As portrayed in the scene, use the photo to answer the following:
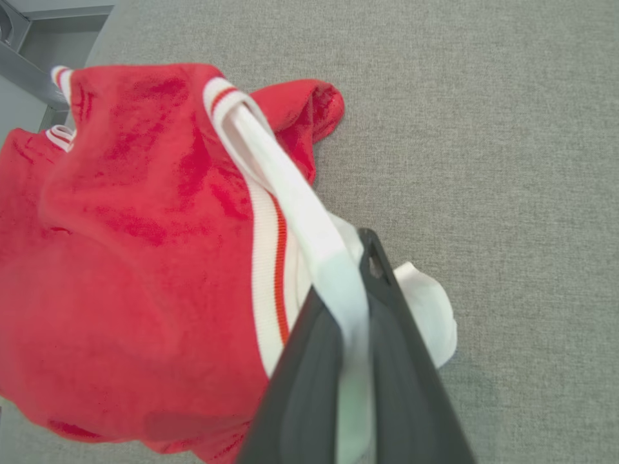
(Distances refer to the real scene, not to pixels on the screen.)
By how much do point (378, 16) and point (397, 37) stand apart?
0.077 ft

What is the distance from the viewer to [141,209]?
0.16 metres

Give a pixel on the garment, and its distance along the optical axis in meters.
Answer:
(126, 226), 0.154 meters

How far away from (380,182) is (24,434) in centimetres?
26.2

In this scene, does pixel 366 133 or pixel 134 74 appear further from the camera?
pixel 366 133

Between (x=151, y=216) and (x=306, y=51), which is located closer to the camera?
(x=151, y=216)

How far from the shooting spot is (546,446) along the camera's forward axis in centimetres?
14.3

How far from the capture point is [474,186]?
0.556 feet

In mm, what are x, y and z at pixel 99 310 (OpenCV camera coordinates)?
(-91, 34, 146)

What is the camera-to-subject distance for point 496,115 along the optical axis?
0.18 metres

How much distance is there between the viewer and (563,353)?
0.483ft

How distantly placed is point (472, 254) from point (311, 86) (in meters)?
0.12

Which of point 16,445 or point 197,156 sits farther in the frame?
point 16,445

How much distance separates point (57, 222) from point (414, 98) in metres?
0.21

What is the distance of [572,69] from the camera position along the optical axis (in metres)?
0.18

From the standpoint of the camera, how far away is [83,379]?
0.465ft

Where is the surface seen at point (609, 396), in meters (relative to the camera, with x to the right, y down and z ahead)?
(0.152, 0.084, 0.141)

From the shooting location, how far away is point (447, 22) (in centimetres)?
19.7
